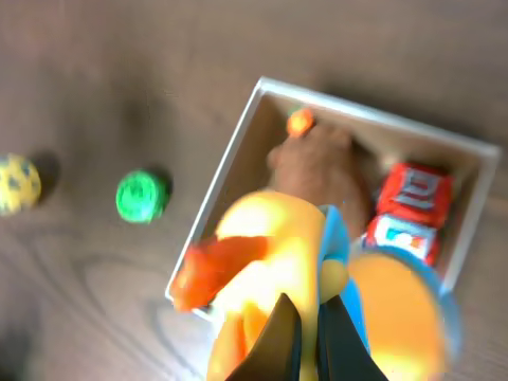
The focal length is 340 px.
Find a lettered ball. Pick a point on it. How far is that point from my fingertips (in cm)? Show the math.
Where the fingertips would meet: at (305, 315), depth: about 9.5 cm
Lettered ball: at (4, 175), depth: about 38.0 cm
Forward = object depth - fingertip depth = 38.0 - 9.5 = 28.5 cm
Right of the fingertips: about -33.6 cm
Down from the fingertips: about -5.0 cm
Total distance = sqrt(forward^2 + right^2 + down^2) = sqrt(28.5^2 + (-33.6)^2 + (-5.0)^2) = 44.3 cm
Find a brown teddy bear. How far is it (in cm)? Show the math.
Location: (316, 176)
Edges: (283, 143), (370, 198)
Apparent size = sqrt((370 - 283)^2 + (198 - 143)^2) = 103 px
Physical size: about 8.8 cm
Depth = focal length * physical size / apparent size = 340 * 8.8 / 103 = 29.0 cm
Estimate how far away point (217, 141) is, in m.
0.39
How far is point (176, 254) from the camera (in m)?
0.38
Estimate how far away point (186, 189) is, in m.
0.39
